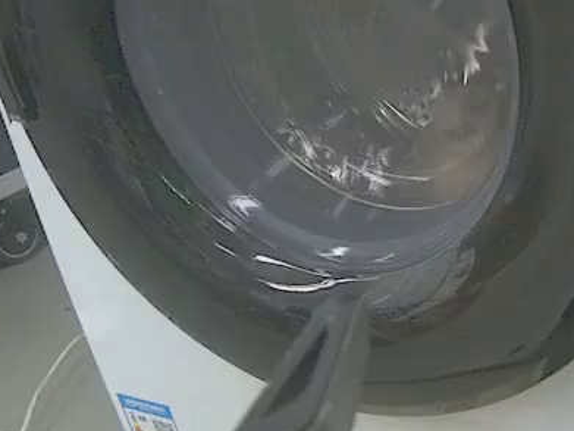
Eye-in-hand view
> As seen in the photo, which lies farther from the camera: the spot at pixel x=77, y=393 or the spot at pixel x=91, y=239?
spot at pixel x=77, y=393
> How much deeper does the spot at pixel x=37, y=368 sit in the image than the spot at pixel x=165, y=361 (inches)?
17.5
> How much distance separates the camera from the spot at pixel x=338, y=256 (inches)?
22.0
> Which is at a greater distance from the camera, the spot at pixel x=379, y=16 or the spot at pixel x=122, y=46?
spot at pixel x=122, y=46
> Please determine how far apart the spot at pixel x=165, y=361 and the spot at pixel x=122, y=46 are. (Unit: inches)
11.4
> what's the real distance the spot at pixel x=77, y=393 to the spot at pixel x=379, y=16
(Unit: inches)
30.7
